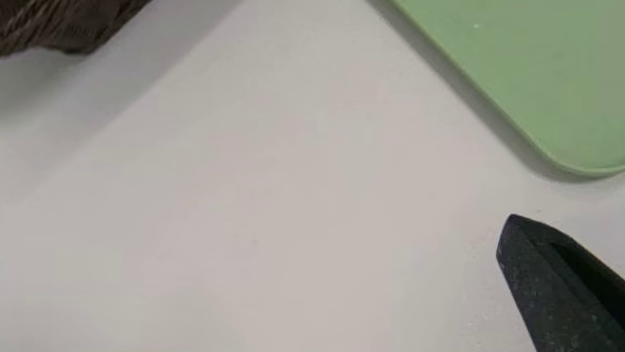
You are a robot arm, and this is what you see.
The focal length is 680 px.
The distance from the camera to the surface at 109,199 is 42.3 centimetres.
The camera sees the surface at 599,203 at a depth of 37.0 centimetres.
The distance separating the surface at 617,152 and the surface at 315,295 is roughly 16.6 centimetres.
The segment joining the surface at 109,199 and the surface at 599,203 has a length of 27.5 centimetres.
The surface at 315,295 sits 38.3 centimetres from the camera.
The distance between the camera and the surface at 471,48 comes out to 40.1 centimetres.
